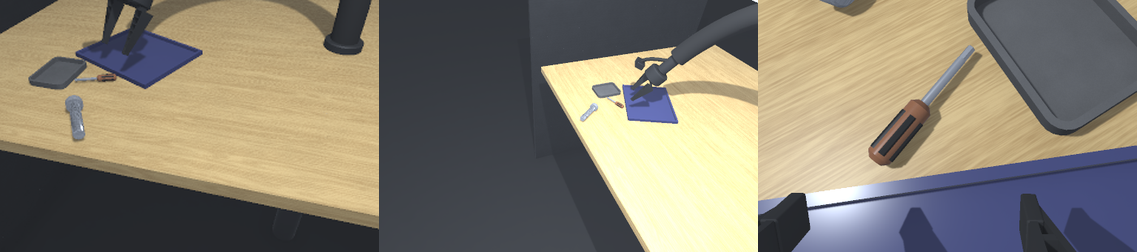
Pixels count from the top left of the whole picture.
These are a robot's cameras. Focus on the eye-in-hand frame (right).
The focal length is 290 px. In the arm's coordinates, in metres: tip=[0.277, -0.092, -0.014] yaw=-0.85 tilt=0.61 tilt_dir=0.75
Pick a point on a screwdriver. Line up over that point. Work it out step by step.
Screwdriver: at (911, 118)
Going straight down, the gripper lands at: (937, 211)
Gap right in the image ≈ -0.014 m
Gap up in the image ≈ 0.046 m
Image right, in the arm's axes = (cos(yaw), sin(yaw)) = (cos(-0.85), sin(-0.85)) = (0.660, -0.751)
Image up, in the arm's axes = (-sin(yaw), cos(yaw)) = (0.751, 0.660)
Move = gap right × image right + gap up × image up = -0.014 × (0.660, -0.751) + 0.046 × (0.751, 0.660) = (0.025, 0.041) m
Target = tip + move = (0.277, -0.092) + (0.025, 0.041) = (0.302, -0.051) m
Length of the move = √(0.025² + 0.041²) = 0.048 m
Already lined up (within 0.02 m)? 0.048 ≥ 0.02, so no
